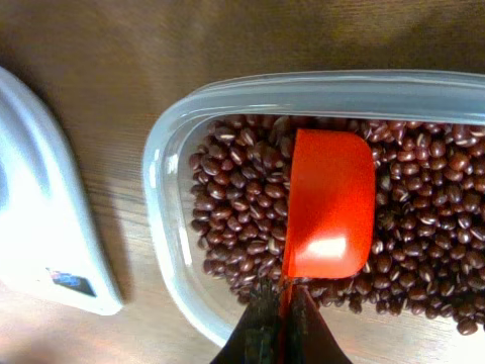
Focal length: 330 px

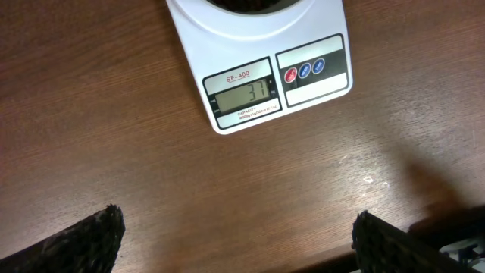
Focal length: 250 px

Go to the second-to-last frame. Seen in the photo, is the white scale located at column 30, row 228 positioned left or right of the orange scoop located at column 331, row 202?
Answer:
Left
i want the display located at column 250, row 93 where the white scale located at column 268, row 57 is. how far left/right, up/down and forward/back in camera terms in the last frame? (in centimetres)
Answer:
Right 1.7 centimetres, up 3.3 centimetres and back 1.0 centimetres
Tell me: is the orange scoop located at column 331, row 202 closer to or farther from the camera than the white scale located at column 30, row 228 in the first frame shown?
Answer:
Closer
